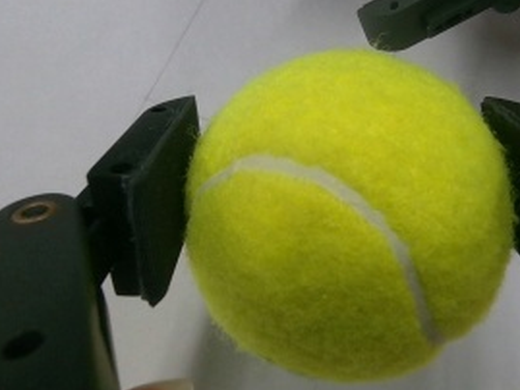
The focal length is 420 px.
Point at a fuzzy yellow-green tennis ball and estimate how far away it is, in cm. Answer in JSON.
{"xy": [348, 234], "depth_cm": 7.0}
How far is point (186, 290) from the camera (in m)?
0.137
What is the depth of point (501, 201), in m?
0.081
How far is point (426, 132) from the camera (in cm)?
7.5
